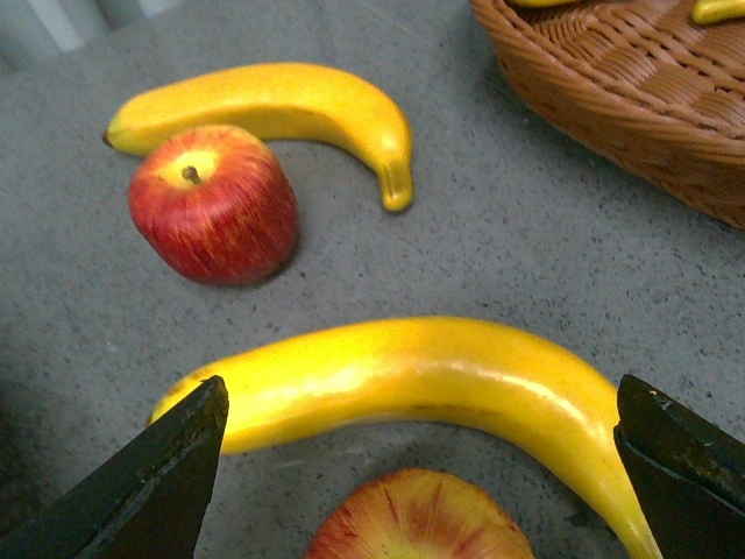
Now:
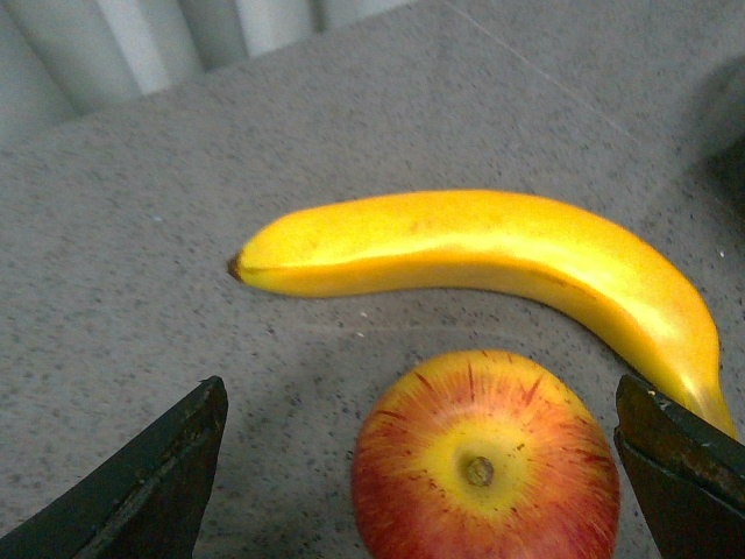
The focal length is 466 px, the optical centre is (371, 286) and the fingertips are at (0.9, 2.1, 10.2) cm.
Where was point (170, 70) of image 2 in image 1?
[79, 31]
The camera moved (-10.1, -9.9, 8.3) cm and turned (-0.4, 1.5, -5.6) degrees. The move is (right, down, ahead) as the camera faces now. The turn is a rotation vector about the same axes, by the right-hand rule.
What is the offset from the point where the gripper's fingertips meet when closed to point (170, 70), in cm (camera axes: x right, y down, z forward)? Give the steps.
In image 1: (79, 31)
Lens distortion: small
Corrected for the turn = (79, 31) rotated by (0.4, -1.5, 5.6) degrees = (88, -6)
Shift in x = 88 - 170 = -82 px
Pixels from centre = 88 - 371 = -283 px
Depth = (focal length * move right - pixels from centre * move ahead) / shift = (466 * (-10.1) - (-283) * 8.3) / (-82) = (-4706.6 - (-2348.9)) / (-82) = -2357.7 / (-82) = 28.8 cm
Right of the camera ≈ -12.6 cm
Down from the camera ≈ -13.5 cm
From the fingertips = (right, down, depth) - fingertips = (-12.6, -13.5, 28.8) - (0.9, 2.1, 10.2) = (-13.5, -15.6, 18.6) cm
Between the fingers? no
